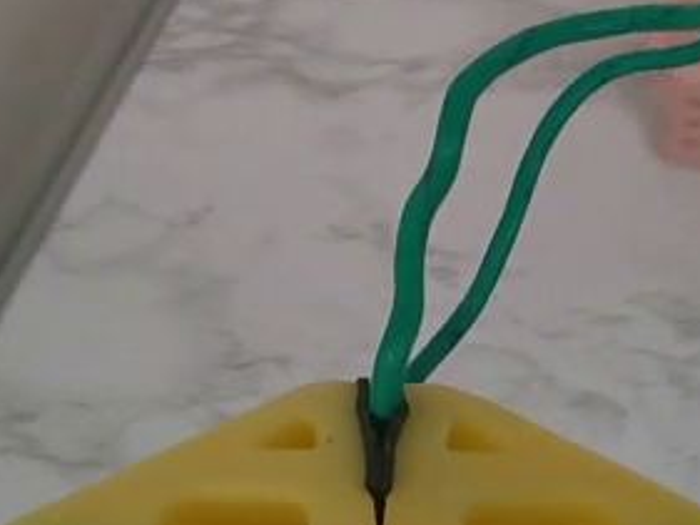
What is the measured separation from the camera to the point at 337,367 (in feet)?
1.415

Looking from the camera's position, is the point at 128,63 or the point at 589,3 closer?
the point at 589,3

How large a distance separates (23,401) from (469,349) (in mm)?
201

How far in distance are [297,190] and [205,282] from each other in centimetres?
6.4

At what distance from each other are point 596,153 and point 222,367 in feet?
0.660

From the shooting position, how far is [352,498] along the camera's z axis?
7.3 cm

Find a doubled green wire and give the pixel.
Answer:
(516,133)

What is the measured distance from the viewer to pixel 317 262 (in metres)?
0.458

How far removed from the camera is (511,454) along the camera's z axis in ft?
0.261

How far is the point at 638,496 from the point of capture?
0.074 metres

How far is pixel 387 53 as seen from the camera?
0.513 m

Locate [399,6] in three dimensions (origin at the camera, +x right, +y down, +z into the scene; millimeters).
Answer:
(28, -142, 528)

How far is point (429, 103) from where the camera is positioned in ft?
1.614

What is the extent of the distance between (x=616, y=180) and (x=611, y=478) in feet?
1.297

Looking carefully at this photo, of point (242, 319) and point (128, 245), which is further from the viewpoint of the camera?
point (128, 245)

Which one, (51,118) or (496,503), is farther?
(51,118)

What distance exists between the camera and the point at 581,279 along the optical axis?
0.431m

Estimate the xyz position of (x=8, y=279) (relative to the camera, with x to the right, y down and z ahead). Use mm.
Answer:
(-167, 8, 484)
